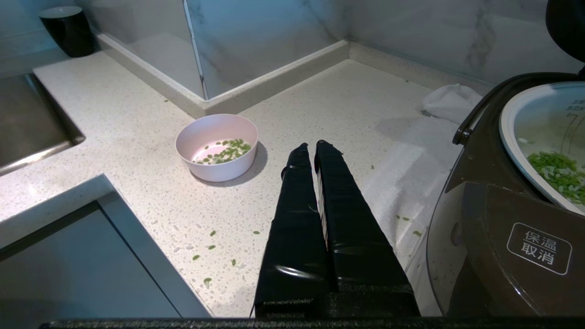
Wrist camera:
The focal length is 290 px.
> What's the distance from my viewpoint to the bowl at (217, 145)? Round it.
The camera is 0.47 m from the bowl at (217, 145).
> How far does the camera sit from the white cloth at (450, 101)? Round it.
Estimated at 0.51 m.
> Before I do anything, I need to know how wide the bowl at (217, 145) is. Round it.
That'd be about 0.12 m.
> Tell me how far into the scene the pot at (544, 136) sits, measured from the camera. Round it.
Roughly 0.30 m.
> So which is further, the rice cooker at (511, 237) or the worktop at (151, 136)?
The worktop is the farther one.
